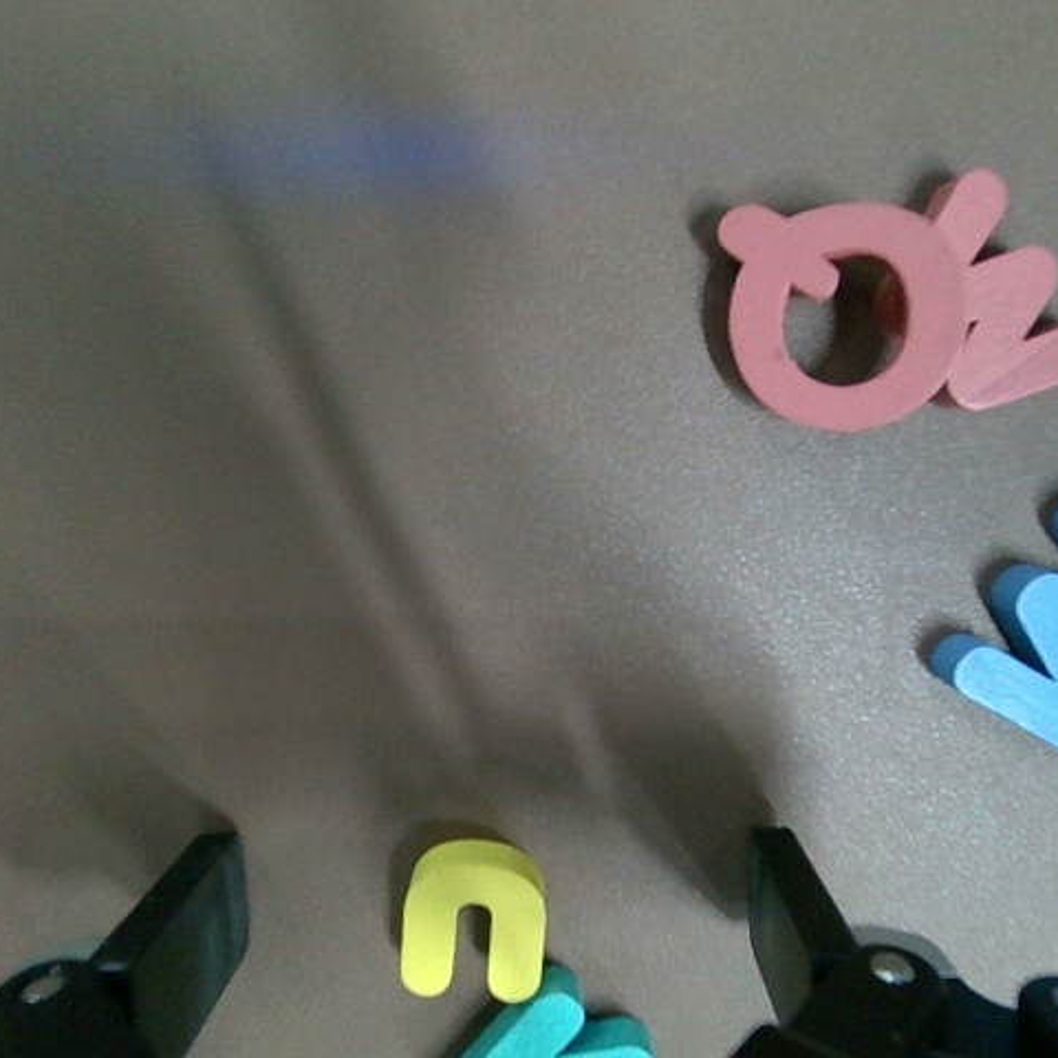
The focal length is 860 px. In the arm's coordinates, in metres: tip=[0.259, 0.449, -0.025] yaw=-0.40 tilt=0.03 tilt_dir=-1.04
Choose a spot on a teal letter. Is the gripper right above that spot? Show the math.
Teal letter: pixel (556, 1026)
Going straight down, the gripper lands at: (499, 843)
Offset right in the picture: about 0.010 m
Offset up in the picture: about -0.019 m
Picture right, in the arm's axes = (cos(yaw), sin(yaw)) = (cos(-0.40), sin(-0.40)) = (0.921, -0.389)
Picture up, in the arm's axes = (-sin(yaw), cos(yaw)) = (0.389, 0.921)
Move = offset right * picture right + offset up * picture up = 0.010 * (0.921, -0.389) + (-0.019) * (0.389, 0.921) = (0.002, -0.021) m
New position = tip + move = (0.259, 0.449) + (0.002, -0.021) = (0.261, 0.428) m
Distance to move = sqrt(0.002^2 + (-0.021)^2) = 0.021 m
Lined up (within 0.02 m)? 0.021 >= 0.02, so no
